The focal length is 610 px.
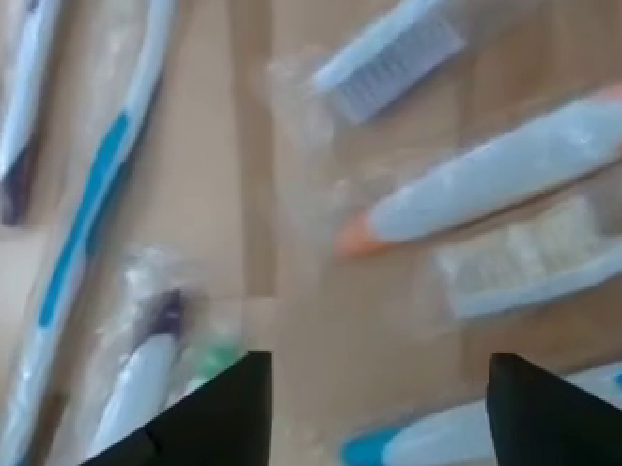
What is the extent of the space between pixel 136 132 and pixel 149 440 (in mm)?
109

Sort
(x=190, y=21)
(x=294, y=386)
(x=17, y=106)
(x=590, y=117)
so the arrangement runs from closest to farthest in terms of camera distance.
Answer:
(x=590, y=117) < (x=294, y=386) < (x=190, y=21) < (x=17, y=106)

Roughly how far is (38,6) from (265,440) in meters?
0.15

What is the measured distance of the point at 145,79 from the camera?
16.3cm

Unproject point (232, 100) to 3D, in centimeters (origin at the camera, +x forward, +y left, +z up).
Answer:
(15.4, 1.9, 3.2)

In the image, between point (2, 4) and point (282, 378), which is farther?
point (2, 4)

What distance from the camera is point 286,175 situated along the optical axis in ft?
0.48

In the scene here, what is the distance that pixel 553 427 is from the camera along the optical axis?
0.257ft

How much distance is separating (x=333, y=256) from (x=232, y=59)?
0.185ft

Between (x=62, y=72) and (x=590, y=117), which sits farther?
(x=62, y=72)

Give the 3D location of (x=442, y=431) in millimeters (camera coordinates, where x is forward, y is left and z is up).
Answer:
(126, -28, -42)

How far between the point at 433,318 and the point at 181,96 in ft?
0.28

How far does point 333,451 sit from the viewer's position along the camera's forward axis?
13.5 centimetres

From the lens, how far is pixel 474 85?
13.1 centimetres

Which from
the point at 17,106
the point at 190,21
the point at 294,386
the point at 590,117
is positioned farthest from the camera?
the point at 17,106

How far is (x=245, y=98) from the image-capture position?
15.2cm

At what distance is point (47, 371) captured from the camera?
0.547 ft

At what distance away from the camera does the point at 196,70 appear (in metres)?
0.16

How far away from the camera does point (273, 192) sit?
5.77 inches

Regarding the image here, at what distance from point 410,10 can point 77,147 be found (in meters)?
0.10

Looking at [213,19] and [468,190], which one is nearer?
[468,190]

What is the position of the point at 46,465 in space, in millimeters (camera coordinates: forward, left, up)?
(169, 75, -66)

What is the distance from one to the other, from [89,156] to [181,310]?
0.168 feet
